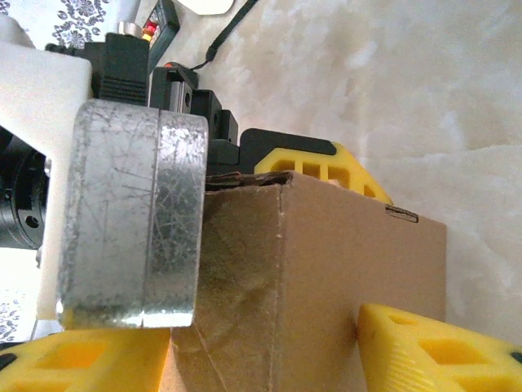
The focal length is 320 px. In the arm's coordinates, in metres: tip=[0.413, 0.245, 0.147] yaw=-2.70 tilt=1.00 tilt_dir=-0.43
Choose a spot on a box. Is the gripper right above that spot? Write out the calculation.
Box: at (299, 249)
Going straight down, the gripper lands at: (263, 320)
Offset right in the image ≈ 0.019 m
Offset up in the image ≈ 0.019 m
Image right, in the arm's axes = (cos(yaw), sin(yaw)) = (cos(-2.70), sin(-2.70)) = (-0.904, -0.427)
Image up, in the arm's axes = (-sin(yaw), cos(yaw)) = (0.427, -0.904)
Move = offset right × image right + offset up × image up = 0.019 × (-0.904, -0.427) + 0.019 × (0.427, -0.904) = (-0.009, -0.025) m
Goal = tip + move = (0.413, 0.245) + (-0.009, -0.025) = (0.404, 0.220) m
Distance to move = √((-0.009)² + (-0.025)²) = 0.027 m
Lined up (within 0.02 m)? 0.027 ≥ 0.02, so no
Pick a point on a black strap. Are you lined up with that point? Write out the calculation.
Black strap: at (213, 49)
Going straight down, the gripper lands at: (263, 320)
Offset right in the image ≈ -0.190 m
Offset up in the image ≈ 0.270 m
Image right, in the arm's axes = (cos(yaw), sin(yaw)) = (cos(-2.70), sin(-2.70)) = (-0.904, -0.427)
Image up, in the arm's axes = (-sin(yaw), cos(yaw)) = (0.427, -0.904)
Move = offset right × image right + offset up × image up = -0.190 × (-0.904, -0.427) + 0.270 × (0.427, -0.904) = (0.287, -0.163) m
Goal = tip + move = (0.413, 0.245) + (0.287, -0.163) = (0.700, 0.082) m
Distance to move = √(0.287² + (-0.163)²) = 0.330 m
Lined up (within 0.02 m)? 0.330 ≥ 0.02, so no
